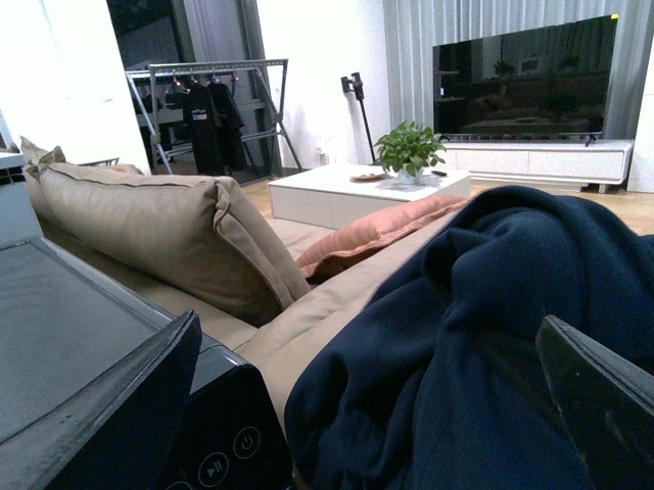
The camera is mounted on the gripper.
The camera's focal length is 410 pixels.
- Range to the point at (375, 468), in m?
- That's 0.213 m.
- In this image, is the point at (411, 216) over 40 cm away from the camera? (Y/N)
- Y.
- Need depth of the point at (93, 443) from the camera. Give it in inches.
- Approximately 2.5 in.
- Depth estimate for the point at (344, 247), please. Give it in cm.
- Approximately 90.5 cm.
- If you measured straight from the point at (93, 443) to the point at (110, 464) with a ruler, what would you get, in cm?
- The distance is about 0.8 cm.
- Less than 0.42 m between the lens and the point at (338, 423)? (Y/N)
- Y.
